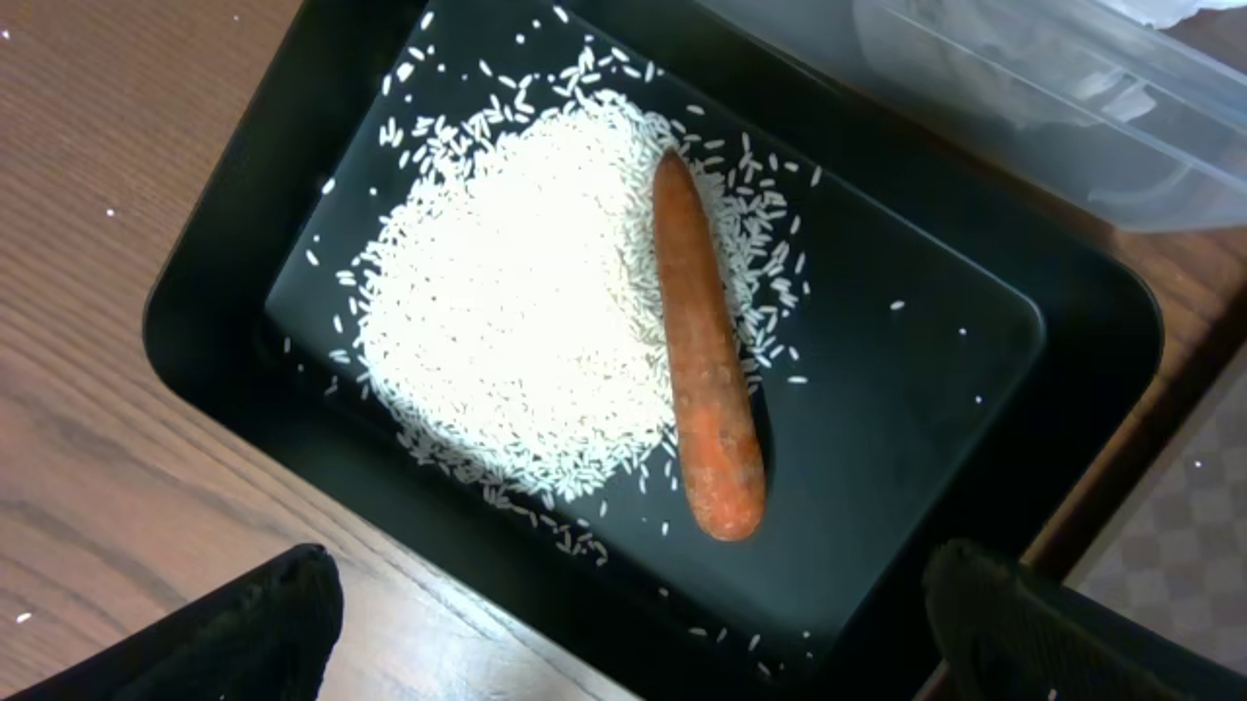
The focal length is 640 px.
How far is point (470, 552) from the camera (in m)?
0.22
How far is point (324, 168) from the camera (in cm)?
22.9
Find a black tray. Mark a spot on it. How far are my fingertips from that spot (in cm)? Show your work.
Where the fingertips would meet: at (621, 576), depth: about 9.5 cm
Black tray: at (910, 466), depth: about 22.3 cm
Forward = object depth - fingertip depth = 22.3 - 9.5 = 12.8 cm
Right of the fingertips: about 10.1 cm
Down from the fingertips: about 0.7 cm
Straight-line distance = sqrt(forward^2 + right^2 + down^2) = sqrt(12.8^2 + 10.1^2 + 0.7^2) = 16.3 cm
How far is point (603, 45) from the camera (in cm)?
22.0
